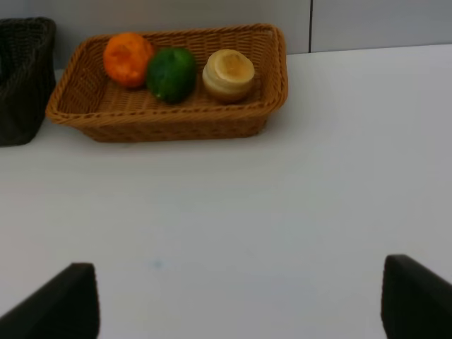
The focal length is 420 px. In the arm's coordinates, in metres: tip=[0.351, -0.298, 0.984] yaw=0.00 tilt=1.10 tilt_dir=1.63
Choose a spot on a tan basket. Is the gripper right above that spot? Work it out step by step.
Tan basket: at (170, 127)
Going straight down, the gripper lands: below the image
Offset right in the image ≈ -0.100 m
Offset up in the image ≈ 0.327 m
Image right, in the arm's axes = (cos(yaw), sin(yaw)) = (cos(0.00), sin(0.00)) = (1.000, 0.000)
Image up, in the arm's axes = (-sin(yaw), cos(yaw)) = (0.000, 1.000)
Move = offset right * image right + offset up * image up = -0.100 * (1.000, 0.000) + 0.327 * (0.000, 1.000) = (-0.100, 0.327) m
Goal = tip + move = (0.351, -0.298) + (-0.100, 0.327) = (0.251, 0.029) m
Length of the move = sqrt((-0.100)^2 + 0.327^2) = 0.342 m
Lined up (within 0.02 m)? 0.342 >= 0.02, so no
